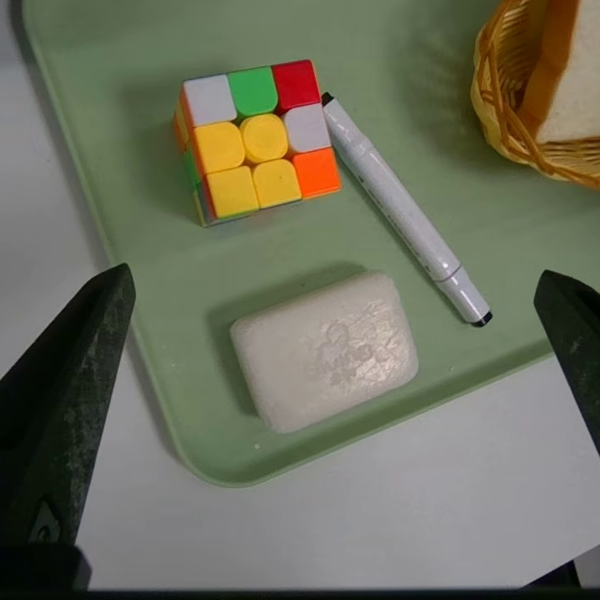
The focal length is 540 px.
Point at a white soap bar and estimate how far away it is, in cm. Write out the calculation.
Location: (327, 355)
Opposite edges: (247, 382), (407, 323)
Span in pixels = √((407 - 247)² + (382 - 323)²) = 171 px
True span ≈ 8.5 cm
Distance from the camera = focal length × true span / span in pixels = 540 × 8.5 / 171 = 26.8 cm
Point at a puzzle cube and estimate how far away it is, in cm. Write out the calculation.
Location: (248, 120)
Opposite edges: (237, 71), (271, 206)
Span in pixels = √((271 - 237)² + (206 - 71)²) = 139 px
True span ≈ 5.5 cm
Distance from the camera = focal length × true span / span in pixels = 540 × 5.5 / 139 = 21.4 cm
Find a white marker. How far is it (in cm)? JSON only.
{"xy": [364, 162], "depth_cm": 27.7}
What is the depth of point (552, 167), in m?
0.259
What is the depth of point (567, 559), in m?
0.348
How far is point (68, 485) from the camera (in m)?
0.084
